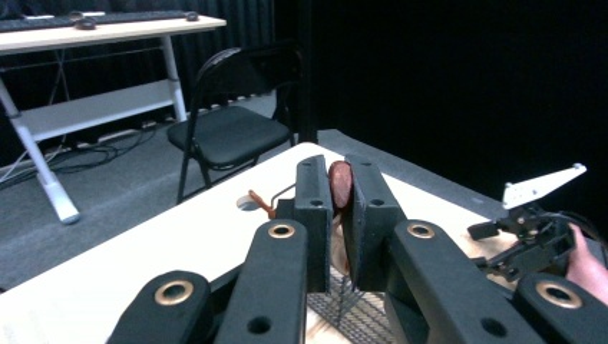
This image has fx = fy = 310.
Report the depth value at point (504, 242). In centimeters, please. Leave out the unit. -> 48.7
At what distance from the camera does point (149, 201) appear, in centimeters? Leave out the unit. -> 149.4
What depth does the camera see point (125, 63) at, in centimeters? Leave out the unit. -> 174.9
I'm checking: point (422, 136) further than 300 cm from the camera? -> No.
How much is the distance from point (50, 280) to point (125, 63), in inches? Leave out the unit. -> 66.1
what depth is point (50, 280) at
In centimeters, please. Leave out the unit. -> 41.1
